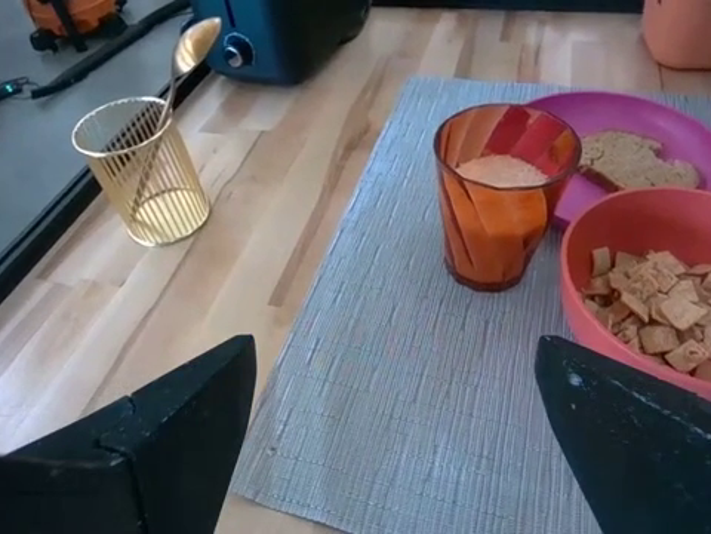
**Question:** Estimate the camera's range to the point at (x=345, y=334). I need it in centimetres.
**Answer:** Looks like 35.1 centimetres.

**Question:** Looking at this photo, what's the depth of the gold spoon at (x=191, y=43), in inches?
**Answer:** Looks like 13.5 inches.

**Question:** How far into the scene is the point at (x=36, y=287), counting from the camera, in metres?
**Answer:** Approximately 0.414 metres.

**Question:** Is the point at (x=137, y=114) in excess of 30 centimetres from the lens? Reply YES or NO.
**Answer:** YES.

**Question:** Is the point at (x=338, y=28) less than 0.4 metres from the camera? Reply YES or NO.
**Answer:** NO.

